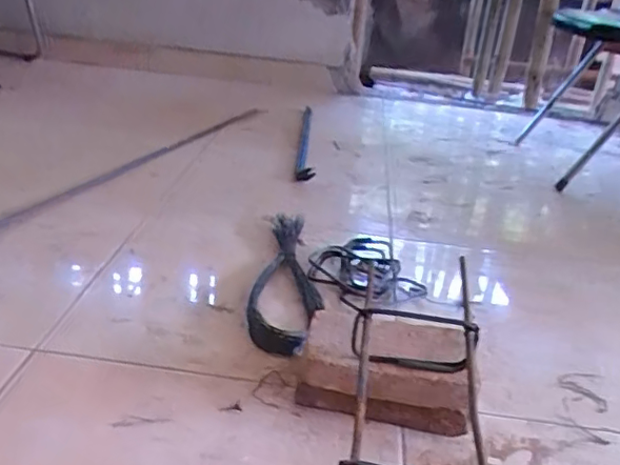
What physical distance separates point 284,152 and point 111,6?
651 millimetres

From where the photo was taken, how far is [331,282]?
1013 mm

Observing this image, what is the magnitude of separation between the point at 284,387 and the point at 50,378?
0.30 metres

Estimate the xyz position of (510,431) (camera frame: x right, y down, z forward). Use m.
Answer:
(0.261, 0.260, 0.779)

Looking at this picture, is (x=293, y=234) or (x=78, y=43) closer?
(x=293, y=234)

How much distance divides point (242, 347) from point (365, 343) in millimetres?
261

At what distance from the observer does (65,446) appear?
2.185ft

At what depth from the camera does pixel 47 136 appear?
1.58 meters

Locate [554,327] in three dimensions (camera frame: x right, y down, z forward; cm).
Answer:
(41.5, 16.2, 101.4)

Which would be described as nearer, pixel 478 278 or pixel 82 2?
pixel 478 278

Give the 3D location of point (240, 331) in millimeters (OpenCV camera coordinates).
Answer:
(-102, 147, 880)

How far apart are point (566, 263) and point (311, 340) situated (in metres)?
0.76

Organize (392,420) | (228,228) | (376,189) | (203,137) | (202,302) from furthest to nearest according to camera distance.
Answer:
(203,137), (376,189), (228,228), (202,302), (392,420)

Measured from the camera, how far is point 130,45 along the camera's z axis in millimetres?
1661

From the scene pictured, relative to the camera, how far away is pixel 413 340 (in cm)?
75.8

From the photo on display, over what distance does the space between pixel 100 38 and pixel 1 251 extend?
907 mm

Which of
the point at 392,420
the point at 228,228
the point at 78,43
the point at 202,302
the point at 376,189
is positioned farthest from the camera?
the point at 78,43

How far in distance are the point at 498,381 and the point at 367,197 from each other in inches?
21.79

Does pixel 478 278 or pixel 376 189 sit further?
pixel 376 189

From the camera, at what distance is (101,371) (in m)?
0.78

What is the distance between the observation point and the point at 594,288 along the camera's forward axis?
115.4cm

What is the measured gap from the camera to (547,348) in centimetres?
94.1

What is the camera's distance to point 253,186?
1.33 m
